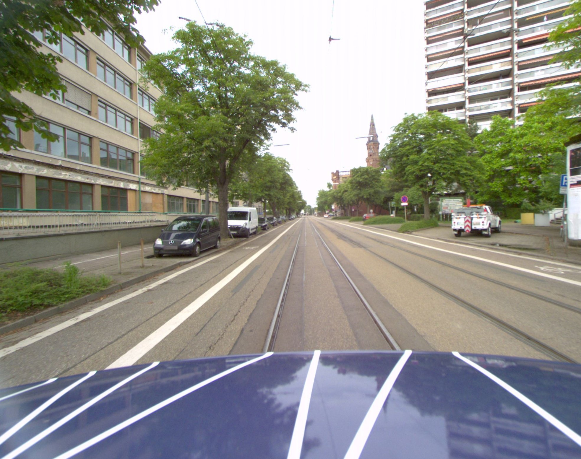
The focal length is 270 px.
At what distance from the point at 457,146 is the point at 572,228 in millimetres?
13630

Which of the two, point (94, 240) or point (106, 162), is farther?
point (106, 162)

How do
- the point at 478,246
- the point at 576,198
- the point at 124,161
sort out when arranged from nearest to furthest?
1. the point at 576,198
2. the point at 478,246
3. the point at 124,161

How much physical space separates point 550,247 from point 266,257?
11991 millimetres

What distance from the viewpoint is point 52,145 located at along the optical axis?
553 centimetres

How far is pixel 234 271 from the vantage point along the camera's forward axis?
8.68 meters

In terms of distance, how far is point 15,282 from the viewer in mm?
5815

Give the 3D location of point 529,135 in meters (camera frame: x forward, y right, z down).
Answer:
(23.29, 23.22, -9.03)

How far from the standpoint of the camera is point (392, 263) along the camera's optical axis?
871 centimetres

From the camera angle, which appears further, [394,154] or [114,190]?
[114,190]

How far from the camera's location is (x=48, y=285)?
6.09m

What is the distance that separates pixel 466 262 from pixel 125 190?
107 ft

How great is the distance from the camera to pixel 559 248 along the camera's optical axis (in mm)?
9744

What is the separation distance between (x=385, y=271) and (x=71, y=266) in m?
10.7

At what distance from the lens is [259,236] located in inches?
931

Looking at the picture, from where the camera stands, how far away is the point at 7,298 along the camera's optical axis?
539 centimetres

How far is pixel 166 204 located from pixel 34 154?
17539 mm

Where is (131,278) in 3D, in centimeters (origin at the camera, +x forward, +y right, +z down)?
(819, -439, 136)

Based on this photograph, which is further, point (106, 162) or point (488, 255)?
point (106, 162)

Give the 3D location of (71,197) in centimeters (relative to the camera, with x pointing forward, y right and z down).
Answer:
(2589, -1906, -289)

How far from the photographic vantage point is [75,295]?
5943mm

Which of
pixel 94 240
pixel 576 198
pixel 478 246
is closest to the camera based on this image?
pixel 576 198

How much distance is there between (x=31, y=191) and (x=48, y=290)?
1909 centimetres
